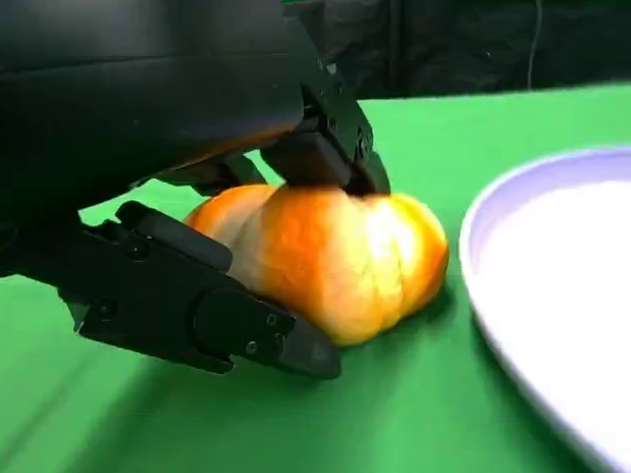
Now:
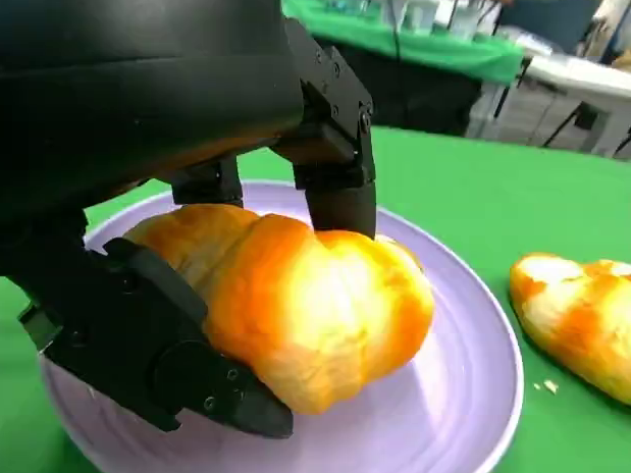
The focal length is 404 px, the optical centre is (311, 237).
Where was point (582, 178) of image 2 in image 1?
out of view
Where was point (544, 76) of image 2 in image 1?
out of view
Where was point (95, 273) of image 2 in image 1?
on the gripper
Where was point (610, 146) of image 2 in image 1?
out of view
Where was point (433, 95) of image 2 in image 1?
out of view
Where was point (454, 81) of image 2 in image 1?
out of view
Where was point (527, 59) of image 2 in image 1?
out of view
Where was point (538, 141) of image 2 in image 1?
out of view
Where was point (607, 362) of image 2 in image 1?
out of view
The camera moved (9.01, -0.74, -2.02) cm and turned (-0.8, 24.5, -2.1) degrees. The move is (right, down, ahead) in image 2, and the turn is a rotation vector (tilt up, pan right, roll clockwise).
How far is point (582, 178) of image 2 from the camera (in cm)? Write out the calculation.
Same point in image 1: out of view, so can't triangulate
Estimated depth ~ 45.3 cm
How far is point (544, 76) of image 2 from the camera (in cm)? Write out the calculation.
Same point in image 1: out of view, so can't triangulate
Estimated depth ~ 86.5 cm
